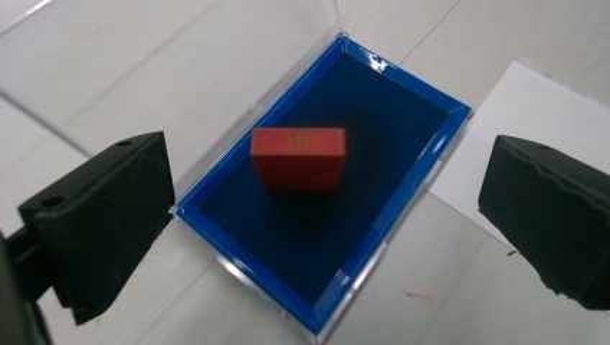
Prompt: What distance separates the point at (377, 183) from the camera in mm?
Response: 146 mm.

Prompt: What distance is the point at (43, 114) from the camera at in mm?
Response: 181 mm.

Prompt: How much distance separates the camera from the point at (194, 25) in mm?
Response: 206 mm.

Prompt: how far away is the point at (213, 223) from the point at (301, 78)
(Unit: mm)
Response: 87 mm.

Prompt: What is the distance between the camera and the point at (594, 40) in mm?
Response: 197 mm.

